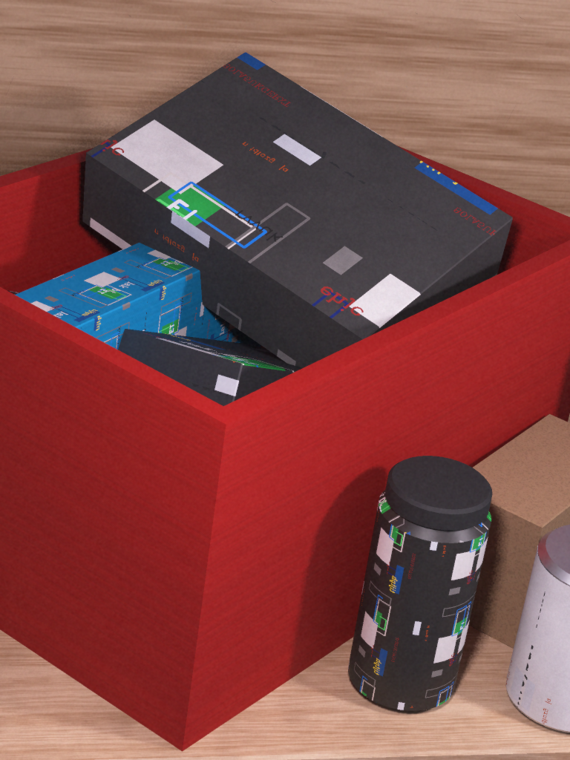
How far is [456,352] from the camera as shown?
3.738 ft

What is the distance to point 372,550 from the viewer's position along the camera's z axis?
1.096m

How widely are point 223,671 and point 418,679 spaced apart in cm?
12.2

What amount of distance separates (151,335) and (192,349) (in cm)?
3.6

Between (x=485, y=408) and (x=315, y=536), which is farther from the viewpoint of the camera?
(x=485, y=408)

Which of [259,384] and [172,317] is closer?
[259,384]

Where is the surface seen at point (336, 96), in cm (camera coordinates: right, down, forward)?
(4.5, -24.9, 162.7)

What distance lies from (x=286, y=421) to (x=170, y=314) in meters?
0.180

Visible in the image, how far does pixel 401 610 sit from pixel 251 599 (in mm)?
91

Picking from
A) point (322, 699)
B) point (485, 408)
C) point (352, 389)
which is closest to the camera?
point (352, 389)

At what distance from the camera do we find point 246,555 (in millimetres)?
1037

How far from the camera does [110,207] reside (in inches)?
47.41

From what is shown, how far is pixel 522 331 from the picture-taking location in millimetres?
1202

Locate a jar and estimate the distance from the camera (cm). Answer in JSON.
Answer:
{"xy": [420, 582], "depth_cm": 107.6}

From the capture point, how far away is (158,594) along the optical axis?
1.041m

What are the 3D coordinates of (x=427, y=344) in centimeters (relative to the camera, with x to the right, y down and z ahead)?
(8.5, -2.1, 110.5)

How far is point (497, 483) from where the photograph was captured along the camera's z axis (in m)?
1.191

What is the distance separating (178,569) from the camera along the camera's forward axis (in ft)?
3.358
